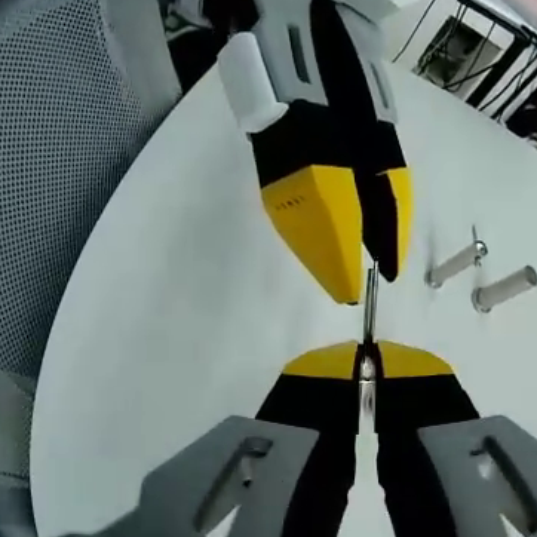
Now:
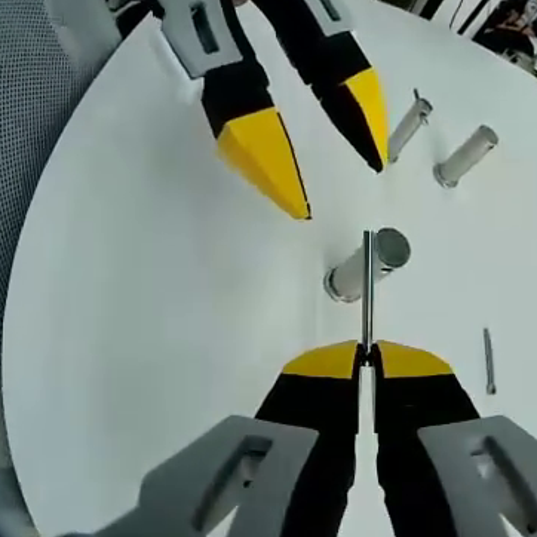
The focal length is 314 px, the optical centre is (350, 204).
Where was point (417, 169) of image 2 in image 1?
[457, 293]
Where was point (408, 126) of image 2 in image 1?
[460, 262]
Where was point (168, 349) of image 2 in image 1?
hidden
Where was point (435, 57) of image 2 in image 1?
[486, 160]
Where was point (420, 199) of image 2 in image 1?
[455, 323]
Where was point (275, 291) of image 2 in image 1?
hidden
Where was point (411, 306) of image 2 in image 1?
hidden
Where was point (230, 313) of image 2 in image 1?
hidden
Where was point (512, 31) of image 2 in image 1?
out of view
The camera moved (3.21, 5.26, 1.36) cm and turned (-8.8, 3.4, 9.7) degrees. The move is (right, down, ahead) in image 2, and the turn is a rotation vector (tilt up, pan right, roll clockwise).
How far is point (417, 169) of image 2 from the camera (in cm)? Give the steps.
Match in image 1: (457, 293)
Lens distortion: too large to triangulate
Estimated depth ≈ 26.7 cm
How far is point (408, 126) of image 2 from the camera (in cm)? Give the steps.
Match in image 1: (460, 262)
Lens distortion: too large to triangulate
Estimated depth ≈ 22.3 cm
